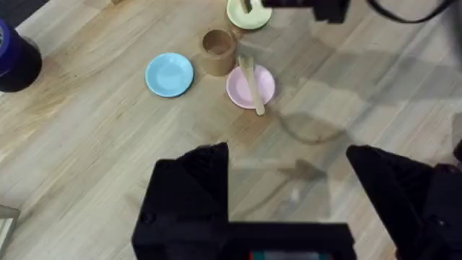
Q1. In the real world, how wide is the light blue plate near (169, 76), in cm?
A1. ~7.9 cm

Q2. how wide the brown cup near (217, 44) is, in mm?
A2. ~52 mm

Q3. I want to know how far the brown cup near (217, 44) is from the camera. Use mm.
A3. ~429 mm

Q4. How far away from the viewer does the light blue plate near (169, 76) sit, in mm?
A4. ~442 mm

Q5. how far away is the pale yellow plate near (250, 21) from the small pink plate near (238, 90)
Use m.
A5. ~0.133 m

